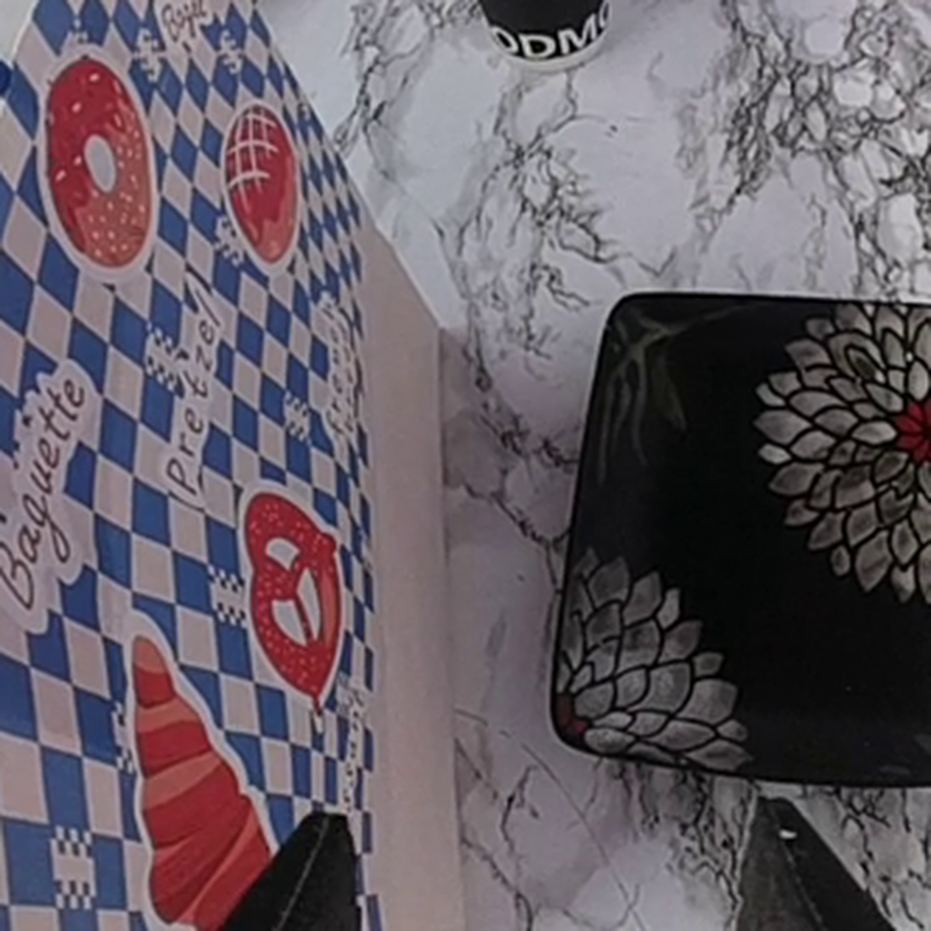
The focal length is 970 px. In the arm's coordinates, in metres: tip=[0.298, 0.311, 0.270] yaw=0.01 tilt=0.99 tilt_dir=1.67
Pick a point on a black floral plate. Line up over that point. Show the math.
Black floral plate: at (828, 545)
Where the gripper would land: (644, 875)
Error right in the image ~ 0.077 m
Error up in the image ~ 0.119 m
Image right, in the arm's axes = (cos(yaw), sin(yaw)) = (cos(0.01), sin(0.01)) = (1.000, 0.010)
Image up, in the arm's axes = (-sin(yaw), cos(yaw)) = (-0.010, 1.000)
Move = error right * image right + error up * image up = 0.077 * (1.000, 0.010) + 0.119 * (-0.010, 1.000) = (0.076, 0.120) m
Goal = tip + move = (0.298, 0.311) + (0.076, 0.120) = (0.374, 0.431) m
Distance to move = sqrt(0.076**2 + 0.120**2) = 0.142 m
Lined up to begin with (within 0.02 m)? 0.142 >= 0.02, so no
